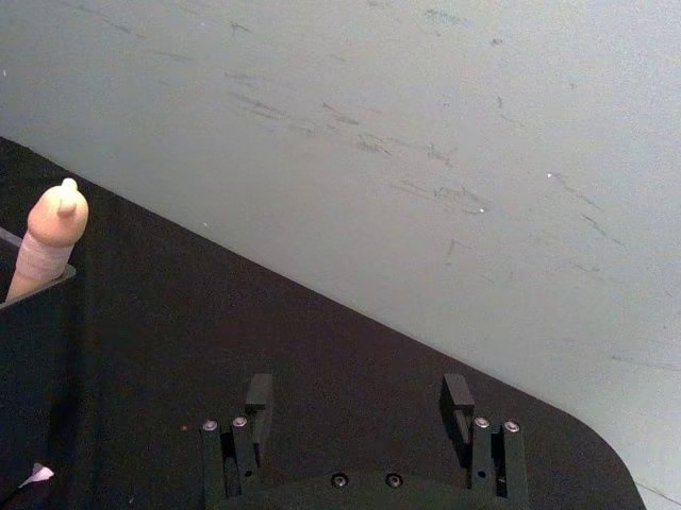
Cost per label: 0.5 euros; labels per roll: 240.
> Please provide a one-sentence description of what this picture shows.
The picture shows an open black two-jawed gripper above a dark surface, with a scuffed light grey area beyond it and a peach-coloured, rounded object protruding from a dark container at the left.
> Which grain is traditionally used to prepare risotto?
Short-grain rice, such as Arborio.
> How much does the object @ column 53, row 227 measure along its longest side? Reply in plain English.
Roughly 0.048 meters at its longest.
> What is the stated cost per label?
The stated cost per label is 0.5 euros.
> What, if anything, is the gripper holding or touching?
Nothing; its jaws are empty.
